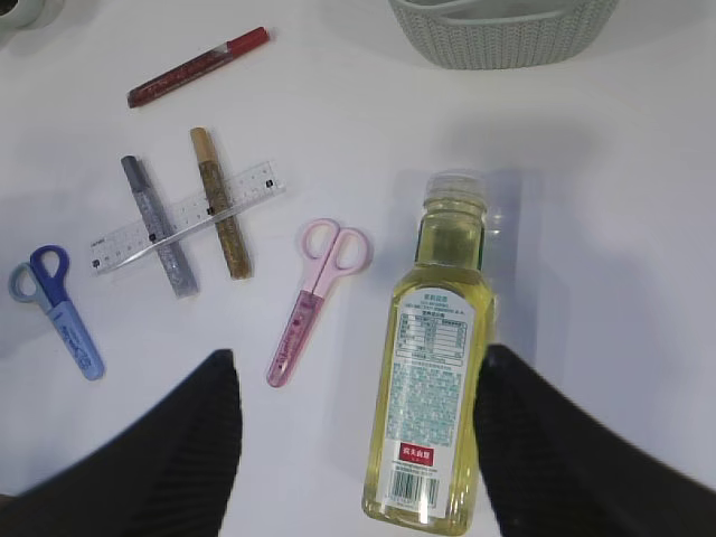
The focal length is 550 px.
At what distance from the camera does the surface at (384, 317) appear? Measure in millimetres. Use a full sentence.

The surface at (384, 317) sits 376 mm from the camera.

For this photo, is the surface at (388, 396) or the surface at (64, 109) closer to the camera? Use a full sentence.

Between the surface at (388, 396) and the surface at (64, 109), the lens is nearest to the surface at (388, 396).

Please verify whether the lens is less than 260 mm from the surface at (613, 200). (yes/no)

no

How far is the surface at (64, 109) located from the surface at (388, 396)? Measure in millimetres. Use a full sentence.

The surface at (388, 396) lies at a distance from the surface at (64, 109) of about 391 mm.

